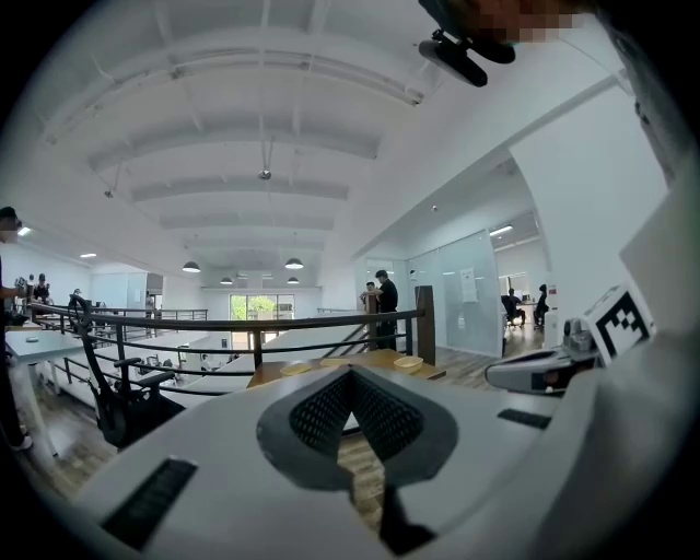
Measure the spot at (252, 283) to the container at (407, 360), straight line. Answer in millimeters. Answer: 6567
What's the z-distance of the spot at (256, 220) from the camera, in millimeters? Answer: 4304
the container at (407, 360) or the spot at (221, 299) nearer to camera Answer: container at (407, 360)
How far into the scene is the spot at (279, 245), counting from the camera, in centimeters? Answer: 548.8
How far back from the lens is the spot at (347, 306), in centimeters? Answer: 472.8
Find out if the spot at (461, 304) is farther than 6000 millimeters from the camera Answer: No
